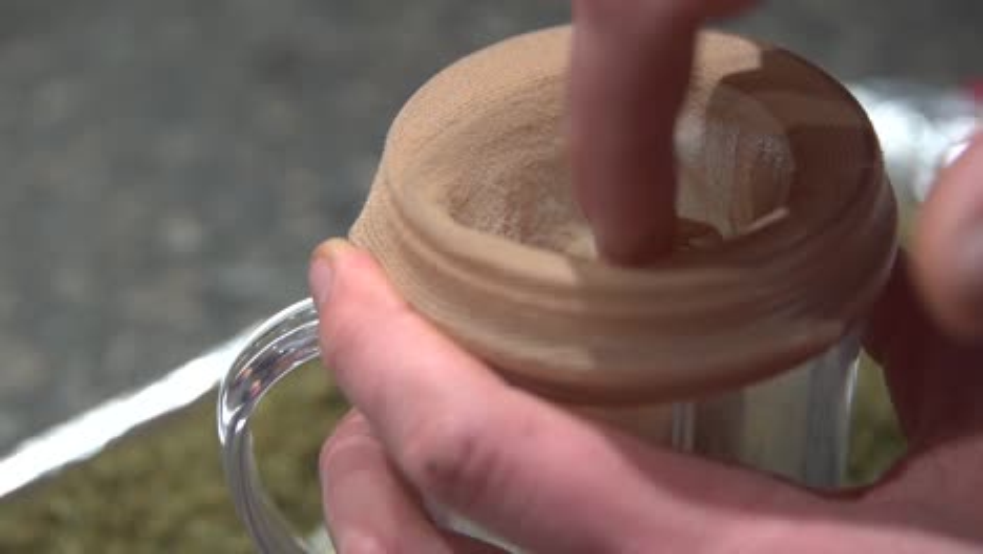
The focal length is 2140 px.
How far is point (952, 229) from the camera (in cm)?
29.4
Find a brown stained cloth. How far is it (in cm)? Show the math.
Pixel: (675, 309)
Endpoints: (360, 221), (893, 229)
Span in pixels = √((893 - 360)² + (229 - 221)²) = 533 px
Real span ≈ 8.5 cm
Distance = focal length × real span / span in pixels = 2140 × 8.5 / 533 = 34.1 cm
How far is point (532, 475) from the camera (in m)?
0.32
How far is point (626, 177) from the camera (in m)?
0.31
